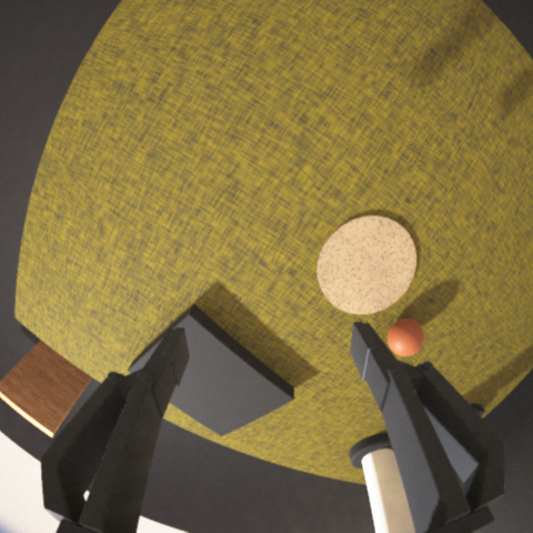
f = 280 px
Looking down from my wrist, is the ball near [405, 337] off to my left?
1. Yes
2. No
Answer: 2.
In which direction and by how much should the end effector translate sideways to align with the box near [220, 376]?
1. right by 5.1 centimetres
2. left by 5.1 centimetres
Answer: 2.
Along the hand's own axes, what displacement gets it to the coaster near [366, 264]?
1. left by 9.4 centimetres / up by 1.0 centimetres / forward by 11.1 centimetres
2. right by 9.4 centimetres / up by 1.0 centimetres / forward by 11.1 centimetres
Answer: 2.
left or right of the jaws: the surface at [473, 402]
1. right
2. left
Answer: 1.
